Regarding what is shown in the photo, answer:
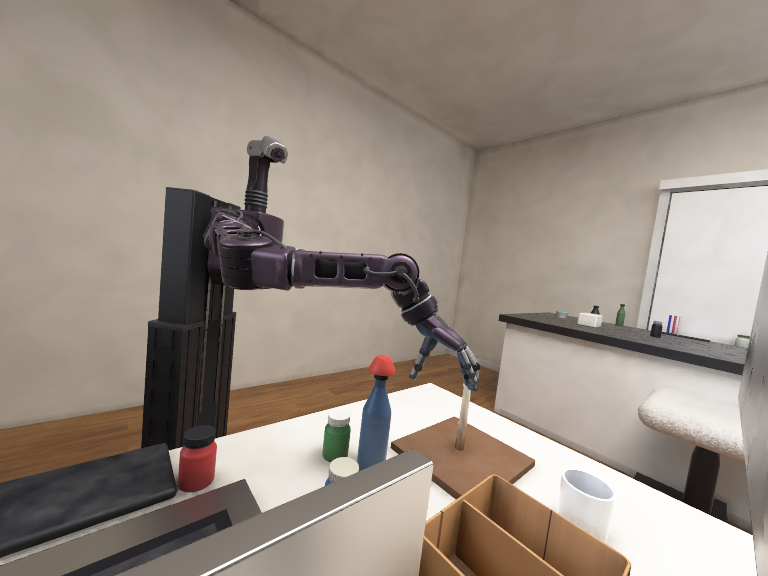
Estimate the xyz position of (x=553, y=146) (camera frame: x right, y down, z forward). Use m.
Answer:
(1.942, -1.621, 3.456)

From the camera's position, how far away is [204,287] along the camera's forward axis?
0.909 metres

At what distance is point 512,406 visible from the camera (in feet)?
8.323

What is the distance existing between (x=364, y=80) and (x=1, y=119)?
249.7 cm

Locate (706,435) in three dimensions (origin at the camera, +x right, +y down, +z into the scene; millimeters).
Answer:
(1418, 648, 1326)

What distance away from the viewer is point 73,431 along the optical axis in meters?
1.751

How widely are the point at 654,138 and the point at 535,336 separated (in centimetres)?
222.8

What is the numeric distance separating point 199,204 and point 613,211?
3583 millimetres

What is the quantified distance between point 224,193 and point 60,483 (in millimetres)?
2191

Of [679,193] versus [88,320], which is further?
[679,193]

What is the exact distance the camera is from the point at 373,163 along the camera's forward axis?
10.248ft

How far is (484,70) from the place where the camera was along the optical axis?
256.1cm

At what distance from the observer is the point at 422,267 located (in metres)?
3.816

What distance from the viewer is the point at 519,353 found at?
8.236ft

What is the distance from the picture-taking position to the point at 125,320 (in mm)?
1992

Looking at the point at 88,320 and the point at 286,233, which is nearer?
the point at 88,320

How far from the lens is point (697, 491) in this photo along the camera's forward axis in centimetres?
148.2

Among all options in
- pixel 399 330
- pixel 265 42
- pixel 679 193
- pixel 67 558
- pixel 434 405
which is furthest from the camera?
pixel 399 330

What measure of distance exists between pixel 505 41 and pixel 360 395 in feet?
9.886

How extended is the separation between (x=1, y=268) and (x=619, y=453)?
3.829m

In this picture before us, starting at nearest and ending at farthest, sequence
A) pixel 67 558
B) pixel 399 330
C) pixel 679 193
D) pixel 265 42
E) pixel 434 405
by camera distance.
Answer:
pixel 67 558, pixel 434 405, pixel 265 42, pixel 679 193, pixel 399 330

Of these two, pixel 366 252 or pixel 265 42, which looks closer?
pixel 265 42

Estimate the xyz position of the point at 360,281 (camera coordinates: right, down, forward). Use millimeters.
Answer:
(-38, -10, 485)
